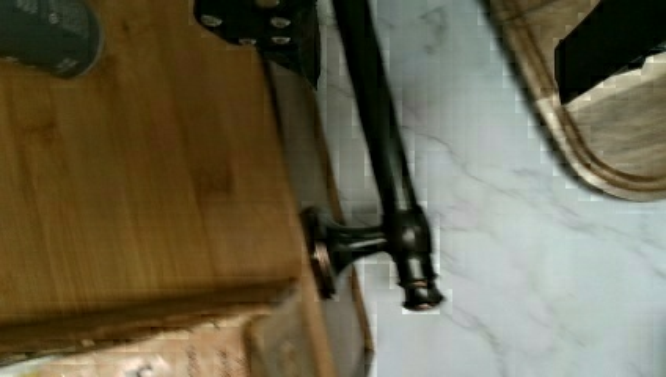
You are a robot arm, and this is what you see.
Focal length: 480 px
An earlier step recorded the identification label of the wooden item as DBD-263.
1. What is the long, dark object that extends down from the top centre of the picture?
It is a black metal bar handle.
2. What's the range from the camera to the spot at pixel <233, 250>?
Approximately 23.8 cm.
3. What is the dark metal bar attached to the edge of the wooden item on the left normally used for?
It is normally used for gripping the item in order to lift, carry or pull it.
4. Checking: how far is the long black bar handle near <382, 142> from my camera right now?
Around 26.9 cm.
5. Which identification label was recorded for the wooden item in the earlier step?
DBD-263
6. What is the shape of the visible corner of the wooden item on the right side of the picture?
The visible corner is rounded.
